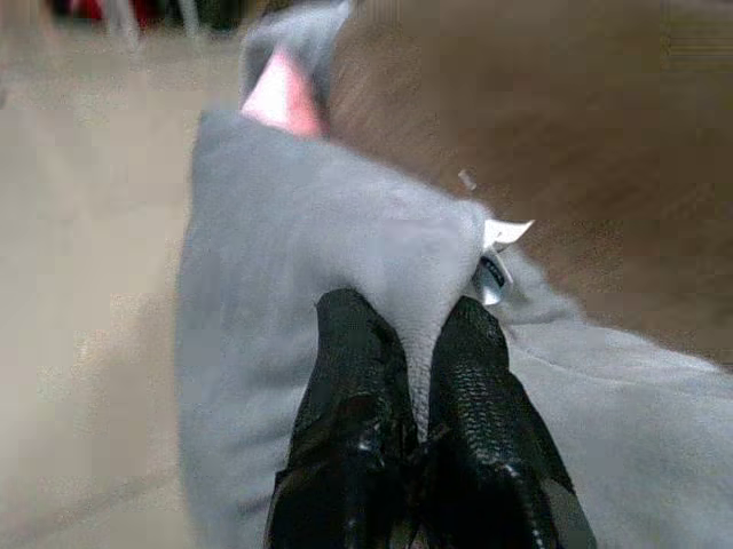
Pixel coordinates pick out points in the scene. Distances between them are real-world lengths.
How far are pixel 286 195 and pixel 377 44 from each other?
0.24m

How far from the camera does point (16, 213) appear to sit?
831 millimetres

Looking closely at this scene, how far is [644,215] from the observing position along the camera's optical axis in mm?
186

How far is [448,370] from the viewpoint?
0.213 ft

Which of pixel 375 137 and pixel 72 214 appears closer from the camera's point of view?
pixel 375 137

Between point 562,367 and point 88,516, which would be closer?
point 562,367

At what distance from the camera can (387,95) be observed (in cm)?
28.4

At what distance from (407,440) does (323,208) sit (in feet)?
0.24

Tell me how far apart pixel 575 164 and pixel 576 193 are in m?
0.02

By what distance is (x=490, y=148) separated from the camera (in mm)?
228

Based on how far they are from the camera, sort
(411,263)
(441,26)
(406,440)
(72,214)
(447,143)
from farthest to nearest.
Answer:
(72,214), (441,26), (447,143), (411,263), (406,440)

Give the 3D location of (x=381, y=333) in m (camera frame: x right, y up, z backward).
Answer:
(0.003, -0.010, -0.073)

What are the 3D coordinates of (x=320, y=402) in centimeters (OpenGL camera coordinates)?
(-0.6, -1.8, -6.4)

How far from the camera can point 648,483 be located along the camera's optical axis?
8.5cm

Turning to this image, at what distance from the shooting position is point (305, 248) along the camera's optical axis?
0.379 feet

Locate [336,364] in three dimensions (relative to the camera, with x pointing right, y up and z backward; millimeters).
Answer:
(-4, -14, -68)

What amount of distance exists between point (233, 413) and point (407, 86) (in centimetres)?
22.9

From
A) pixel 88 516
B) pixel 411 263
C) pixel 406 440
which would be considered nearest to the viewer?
pixel 406 440

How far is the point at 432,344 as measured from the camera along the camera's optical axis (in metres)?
0.07

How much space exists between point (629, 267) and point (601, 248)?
0.01 meters

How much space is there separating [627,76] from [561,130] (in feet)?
0.23

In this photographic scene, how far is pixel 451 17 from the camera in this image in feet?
1.10

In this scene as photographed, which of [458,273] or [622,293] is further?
[622,293]
